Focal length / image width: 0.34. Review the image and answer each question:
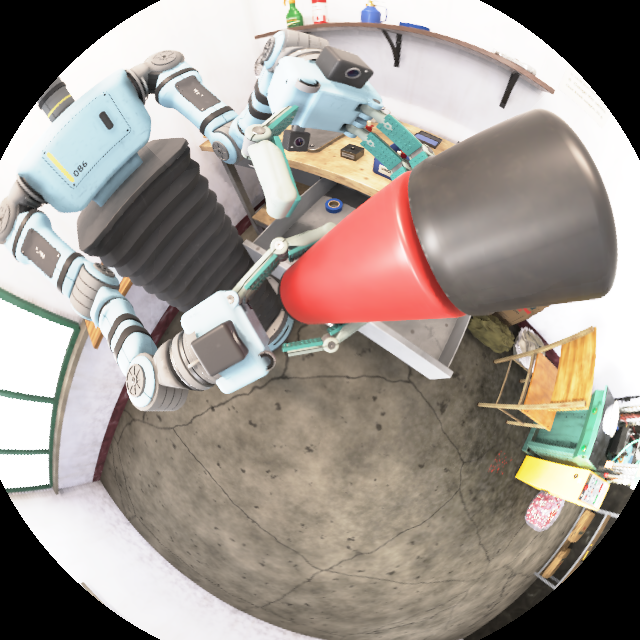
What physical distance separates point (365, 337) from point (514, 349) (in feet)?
3.935

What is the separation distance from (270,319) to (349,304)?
3.286 ft

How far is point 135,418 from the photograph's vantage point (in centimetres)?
123.2

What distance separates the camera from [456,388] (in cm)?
117.6

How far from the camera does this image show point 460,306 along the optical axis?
0.069 metres

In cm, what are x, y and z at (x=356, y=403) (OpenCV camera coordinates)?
(21.8, 49.8, 120.9)

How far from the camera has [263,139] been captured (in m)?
0.084

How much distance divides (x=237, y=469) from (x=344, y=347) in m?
1.096

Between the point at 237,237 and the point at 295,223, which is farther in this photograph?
the point at 295,223

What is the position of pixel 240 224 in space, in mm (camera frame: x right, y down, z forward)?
(-639, -767, 1535)

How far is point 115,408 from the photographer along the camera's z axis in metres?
1.152

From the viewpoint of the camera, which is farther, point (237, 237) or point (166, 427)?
point (166, 427)

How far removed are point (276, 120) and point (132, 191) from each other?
35.9 cm

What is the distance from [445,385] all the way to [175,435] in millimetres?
1941

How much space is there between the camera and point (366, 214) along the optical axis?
0.290 ft

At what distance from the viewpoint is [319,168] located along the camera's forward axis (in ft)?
1.882

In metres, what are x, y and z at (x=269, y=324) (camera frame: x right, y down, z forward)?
(-0.265, 0.024, 1.109)

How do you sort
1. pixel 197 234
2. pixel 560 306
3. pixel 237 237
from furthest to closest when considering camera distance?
1. pixel 560 306
2. pixel 237 237
3. pixel 197 234

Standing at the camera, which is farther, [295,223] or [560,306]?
[560,306]

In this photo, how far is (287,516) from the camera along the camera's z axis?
100.3 cm

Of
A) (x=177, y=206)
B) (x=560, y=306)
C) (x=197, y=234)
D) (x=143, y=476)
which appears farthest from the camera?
(x=143, y=476)

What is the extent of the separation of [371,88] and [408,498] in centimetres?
171.5

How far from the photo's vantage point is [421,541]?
0.844 m
